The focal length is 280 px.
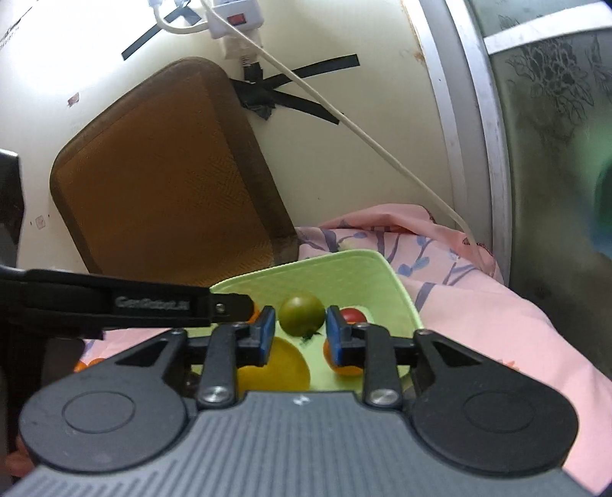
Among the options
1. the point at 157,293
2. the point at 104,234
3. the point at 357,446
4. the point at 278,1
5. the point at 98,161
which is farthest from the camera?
the point at 104,234

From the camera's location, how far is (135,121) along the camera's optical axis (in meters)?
0.331

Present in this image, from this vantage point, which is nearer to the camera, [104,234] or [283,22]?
[283,22]

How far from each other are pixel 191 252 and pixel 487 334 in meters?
0.374

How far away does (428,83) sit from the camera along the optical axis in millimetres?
334

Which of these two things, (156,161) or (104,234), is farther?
(104,234)

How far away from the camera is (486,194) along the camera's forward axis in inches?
13.63

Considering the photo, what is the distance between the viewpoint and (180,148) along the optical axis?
1.136 feet

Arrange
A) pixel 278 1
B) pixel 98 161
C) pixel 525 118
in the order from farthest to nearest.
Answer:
pixel 98 161, pixel 278 1, pixel 525 118

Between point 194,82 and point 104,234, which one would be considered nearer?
point 194,82

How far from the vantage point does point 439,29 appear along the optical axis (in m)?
0.266

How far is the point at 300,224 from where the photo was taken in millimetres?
399

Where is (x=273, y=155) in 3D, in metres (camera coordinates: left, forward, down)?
(0.037, 0.371, -0.123)

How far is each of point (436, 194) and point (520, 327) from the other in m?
0.275

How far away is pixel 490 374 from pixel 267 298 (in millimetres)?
233

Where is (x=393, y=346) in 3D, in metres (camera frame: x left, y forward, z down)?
(-0.030, 0.085, 0.033)

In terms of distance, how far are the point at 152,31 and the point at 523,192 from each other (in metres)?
0.578

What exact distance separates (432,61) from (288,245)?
33.3cm

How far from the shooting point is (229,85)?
1.073ft

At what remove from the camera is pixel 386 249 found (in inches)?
13.95

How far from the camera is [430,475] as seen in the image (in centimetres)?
3.2

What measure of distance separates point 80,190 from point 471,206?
620 mm

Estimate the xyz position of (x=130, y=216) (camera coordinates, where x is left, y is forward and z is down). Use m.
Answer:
(0.259, 0.379, -0.046)
